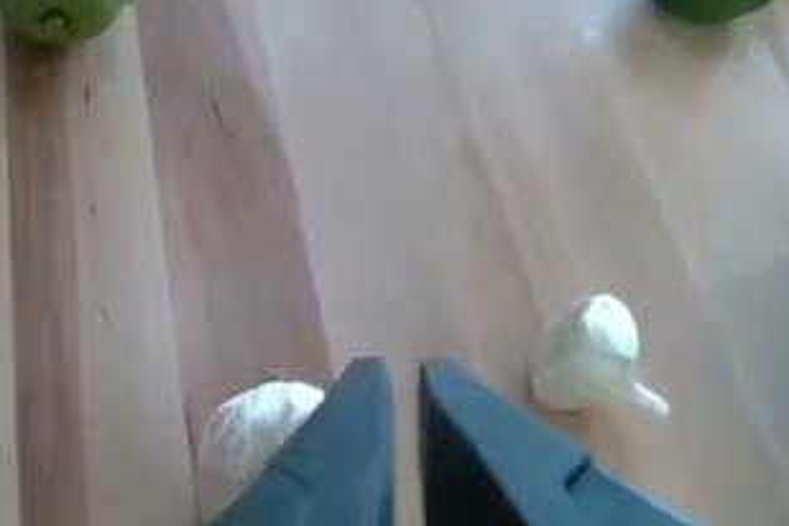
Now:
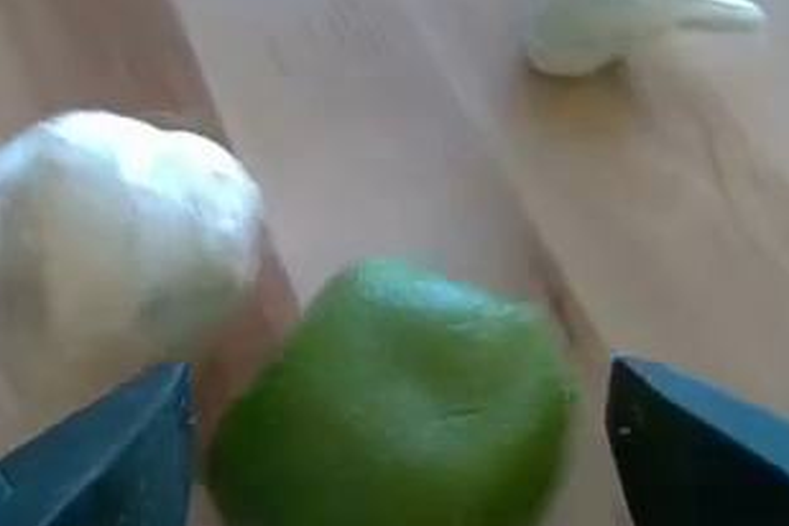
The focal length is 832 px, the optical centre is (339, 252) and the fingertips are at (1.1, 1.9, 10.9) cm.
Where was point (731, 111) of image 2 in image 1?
[638, 459]
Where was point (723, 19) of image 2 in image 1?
[649, 409]
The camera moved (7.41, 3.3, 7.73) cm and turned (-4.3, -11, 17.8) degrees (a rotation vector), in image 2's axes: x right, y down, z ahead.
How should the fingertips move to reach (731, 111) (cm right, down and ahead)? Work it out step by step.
Match in image 1: (638, 459)
Lens distortion: small
Corrected for the turn = (638, 459) rotated by (4.3, 11, -17.8) degrees = (873, 276)
Shift in y = 276 − 111 = 165 px
Pixels from centre = 276 − 252 = 24 px
Depth = (focal length × move down − pixels from centre × move ahead) ÷ shift = (832 × 3.3 − 24 × 7.73) ÷ 165 = (2745.6 − 185.52) ÷ 165 = 2560.08 ÷ 165 = 15.5 cm
Right of the camera = (x − centre x) × depth ÷ focal length = (731 − 339) × 15.5 ÷ 832 = 7.3 cm
Down from the camera = (y − centre y) × depth ÷ focal length = (111 − 252) × 15.5 ÷ 832 = -2.6 cm
Offset = (right, down, depth) − fingertips = (7.3, -2.6, 15.5) − (1.1, 1.9, 10.9) = (6.2, -4.5, 4.6) cm
If I closed now, would that point be between the fingertips? no
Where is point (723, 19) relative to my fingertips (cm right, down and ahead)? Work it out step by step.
Match in image 1: (649, 409)
Lens distortion: small
Corrected for the turn = (649, 409) rotated by (4.3, 11, -17.8) degrees = (870, 221)
Shift in y = 221 − 19 = 202 px
Pixels from centre = 221 − 252 = -31 px
Depth = (focal length × move down − pixels from centre × move ahead) ÷ shift = (832 × 3.3 − (-31) × 7.73) ÷ 202 = (2745.6 − (-239.63)) ÷ 202 = 2985.23 ÷ 202 = 14.8 cm
Right of the camera = (x − centre x) × depth ÷ focal length = (723 − 339) × 14.8 ÷ 832 = 6.8 cm
Down from the camera = (y − centre y) × depth ÷ focal length = (19 − 252) × 14.8 ÷ 832 = -4.1 cm
Offset = (right, down, depth) − fingertips = (6.8, -4.1, 14.8) − (1.1, 1.9, 10.9) = (5.7, -6.0, 3.9) cm
If I closed now, would that point be between the fingertips? no
